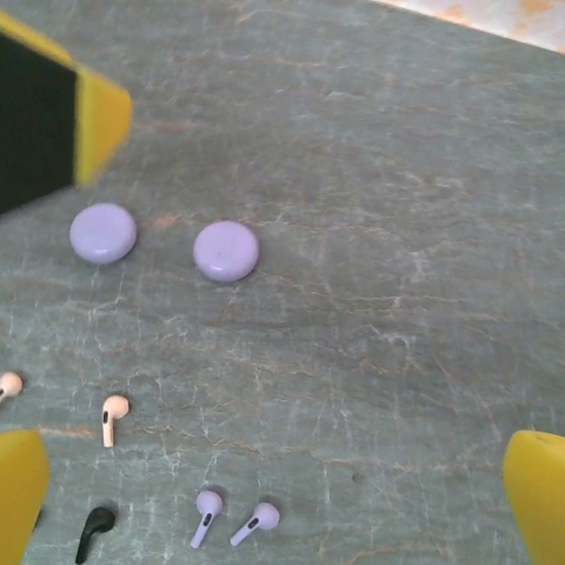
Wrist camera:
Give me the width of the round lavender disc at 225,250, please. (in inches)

Just about 2 inches.

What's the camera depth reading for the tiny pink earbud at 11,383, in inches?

It's roughly 12 inches from the lens.

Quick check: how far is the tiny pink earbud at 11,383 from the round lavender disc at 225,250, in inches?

Roughly 7 inches in a straight line.

